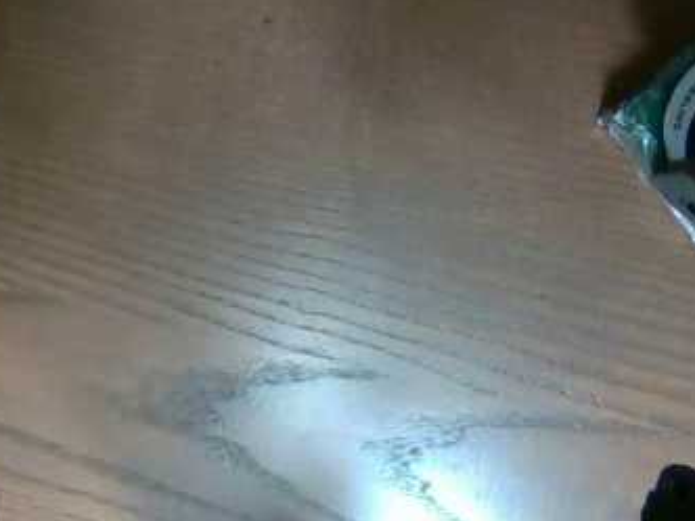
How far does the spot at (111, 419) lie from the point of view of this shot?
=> 0.294 m.
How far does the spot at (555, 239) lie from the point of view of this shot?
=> 0.262 m.
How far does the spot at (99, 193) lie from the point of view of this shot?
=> 0.278 m.
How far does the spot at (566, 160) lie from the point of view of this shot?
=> 0.257 m.
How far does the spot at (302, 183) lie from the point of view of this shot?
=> 0.269 m.
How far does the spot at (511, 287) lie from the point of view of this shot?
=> 0.267 m.
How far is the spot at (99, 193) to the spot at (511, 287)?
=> 0.171 m.
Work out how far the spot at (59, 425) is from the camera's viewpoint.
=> 0.298 m.
